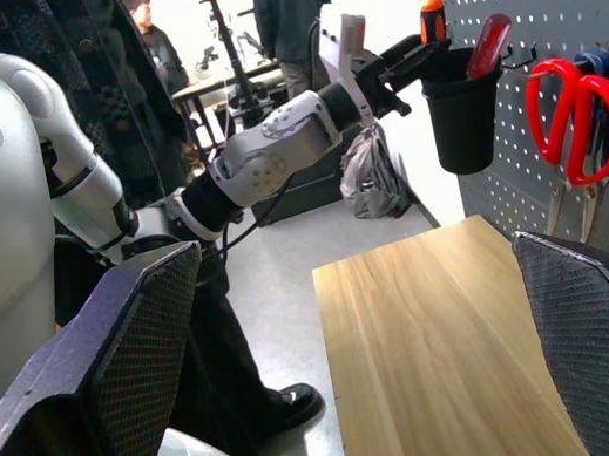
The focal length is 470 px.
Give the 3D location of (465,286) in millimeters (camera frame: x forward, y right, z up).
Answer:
(589, 206, -75)

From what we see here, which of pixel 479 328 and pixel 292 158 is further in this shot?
pixel 479 328

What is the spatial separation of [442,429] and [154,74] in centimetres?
77.2

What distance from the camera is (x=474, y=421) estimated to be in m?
0.415

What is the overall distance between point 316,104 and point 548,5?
0.690ft

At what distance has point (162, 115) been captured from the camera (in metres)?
0.903

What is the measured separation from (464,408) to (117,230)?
1.178 feet

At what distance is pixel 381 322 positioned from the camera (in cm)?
57.9

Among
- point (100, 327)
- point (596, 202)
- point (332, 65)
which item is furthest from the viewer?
point (332, 65)

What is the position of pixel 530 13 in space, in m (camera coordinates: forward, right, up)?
(0.404, 0.202, 0.192)

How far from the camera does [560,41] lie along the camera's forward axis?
1.234 feet

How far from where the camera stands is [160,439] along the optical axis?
0.080 m

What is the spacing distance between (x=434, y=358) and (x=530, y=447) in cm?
13.6

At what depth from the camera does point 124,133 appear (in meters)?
0.799

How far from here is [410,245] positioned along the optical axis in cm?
72.4

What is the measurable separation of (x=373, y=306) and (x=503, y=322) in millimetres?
166

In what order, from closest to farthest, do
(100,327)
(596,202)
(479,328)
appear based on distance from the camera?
(100,327), (596,202), (479,328)

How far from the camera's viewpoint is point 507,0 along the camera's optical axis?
17.11 inches

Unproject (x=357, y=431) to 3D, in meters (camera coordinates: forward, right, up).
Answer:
(0.447, 0.051, -0.197)

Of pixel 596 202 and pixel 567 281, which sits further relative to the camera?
pixel 596 202

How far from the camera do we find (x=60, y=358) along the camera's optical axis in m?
0.063

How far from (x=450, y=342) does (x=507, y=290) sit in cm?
11.0

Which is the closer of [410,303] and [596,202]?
[596,202]
